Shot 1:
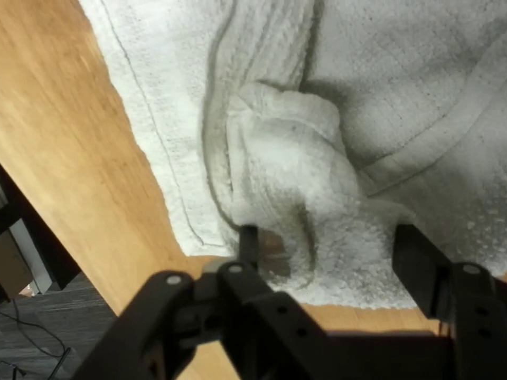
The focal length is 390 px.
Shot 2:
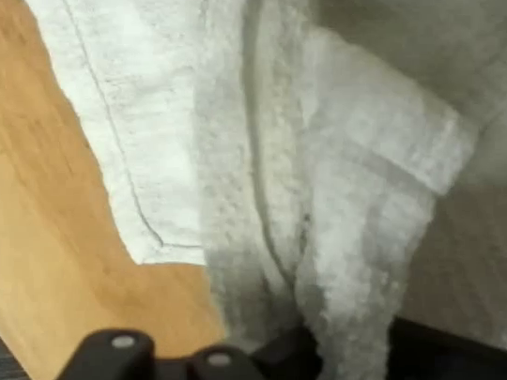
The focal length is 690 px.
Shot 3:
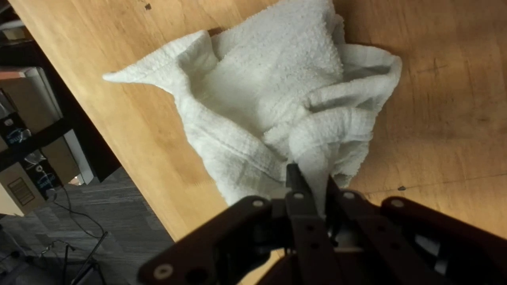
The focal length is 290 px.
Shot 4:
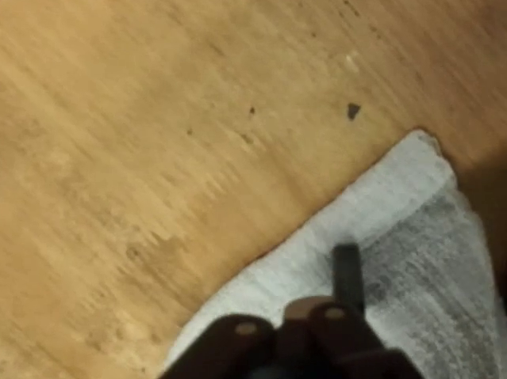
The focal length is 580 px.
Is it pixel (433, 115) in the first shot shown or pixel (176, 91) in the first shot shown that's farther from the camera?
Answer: pixel (176, 91) in the first shot shown
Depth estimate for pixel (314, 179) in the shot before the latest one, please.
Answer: 14.7 cm
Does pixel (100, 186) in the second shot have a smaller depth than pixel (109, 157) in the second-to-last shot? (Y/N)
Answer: Y
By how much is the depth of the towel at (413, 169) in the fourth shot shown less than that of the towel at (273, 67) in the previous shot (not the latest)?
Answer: 4.7 cm
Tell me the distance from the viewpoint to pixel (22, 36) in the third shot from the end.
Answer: 26.1 cm
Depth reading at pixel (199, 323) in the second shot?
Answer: 29.8 cm
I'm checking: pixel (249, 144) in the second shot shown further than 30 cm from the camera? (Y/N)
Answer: N
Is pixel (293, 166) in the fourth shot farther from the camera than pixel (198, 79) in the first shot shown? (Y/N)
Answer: N
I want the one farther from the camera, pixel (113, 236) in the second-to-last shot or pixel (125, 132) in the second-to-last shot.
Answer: pixel (113, 236) in the second-to-last shot
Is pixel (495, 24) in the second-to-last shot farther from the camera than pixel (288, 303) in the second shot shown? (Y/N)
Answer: Y
